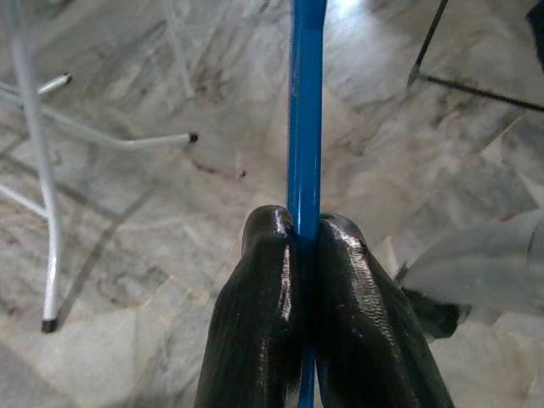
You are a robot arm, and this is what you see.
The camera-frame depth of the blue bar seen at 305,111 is 3.2 inches.
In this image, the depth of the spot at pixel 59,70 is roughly 43.2 inches.
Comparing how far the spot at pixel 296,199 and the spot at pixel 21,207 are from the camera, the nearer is the spot at pixel 296,199.
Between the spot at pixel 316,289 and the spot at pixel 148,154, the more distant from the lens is the spot at pixel 148,154.
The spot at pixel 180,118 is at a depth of 40.3 inches.
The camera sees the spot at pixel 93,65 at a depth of 44.0 inches.
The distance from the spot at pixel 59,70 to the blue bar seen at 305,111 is 50.9 inches.
